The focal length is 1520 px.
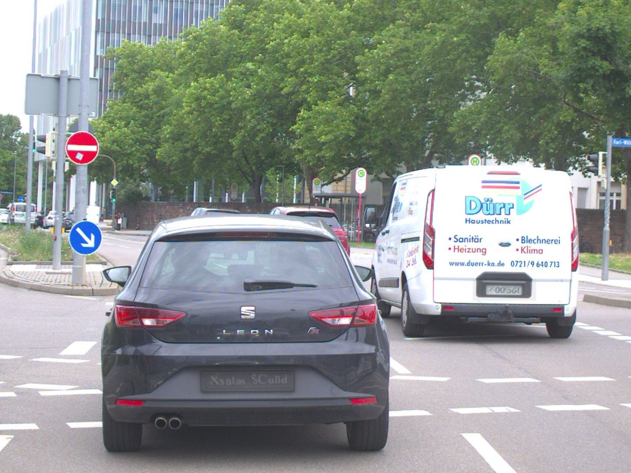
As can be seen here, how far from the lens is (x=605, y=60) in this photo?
49182 mm

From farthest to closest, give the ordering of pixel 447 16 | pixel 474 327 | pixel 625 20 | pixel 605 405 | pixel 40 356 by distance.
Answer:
pixel 447 16 > pixel 625 20 > pixel 474 327 > pixel 40 356 > pixel 605 405

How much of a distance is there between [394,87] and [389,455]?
67.6 m

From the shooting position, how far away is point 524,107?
2868 inches

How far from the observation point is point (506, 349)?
1702 cm

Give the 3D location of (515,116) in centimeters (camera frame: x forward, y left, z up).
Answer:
(7136, -938, 558)

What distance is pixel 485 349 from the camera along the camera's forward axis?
672 inches

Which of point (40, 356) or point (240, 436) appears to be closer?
point (240, 436)

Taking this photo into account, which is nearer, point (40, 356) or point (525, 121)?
point (40, 356)

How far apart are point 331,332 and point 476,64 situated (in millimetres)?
66037

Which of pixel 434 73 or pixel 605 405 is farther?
pixel 434 73

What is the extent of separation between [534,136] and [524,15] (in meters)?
9.04

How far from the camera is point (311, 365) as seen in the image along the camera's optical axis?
8.16m

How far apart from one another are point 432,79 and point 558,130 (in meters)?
8.19

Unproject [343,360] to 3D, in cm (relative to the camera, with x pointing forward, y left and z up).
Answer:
(822, -15, -66)

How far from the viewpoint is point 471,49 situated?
72.7 meters

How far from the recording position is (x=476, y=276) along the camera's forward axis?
53.6 feet

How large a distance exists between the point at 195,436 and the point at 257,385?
485 millimetres

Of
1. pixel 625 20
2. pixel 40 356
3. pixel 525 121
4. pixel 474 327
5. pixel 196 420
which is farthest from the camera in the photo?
pixel 525 121

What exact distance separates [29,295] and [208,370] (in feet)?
61.7

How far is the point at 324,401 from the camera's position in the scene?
8.14 metres

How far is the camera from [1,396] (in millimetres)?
12442

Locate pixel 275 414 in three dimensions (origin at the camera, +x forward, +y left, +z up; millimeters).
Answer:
(8182, 218, -953)
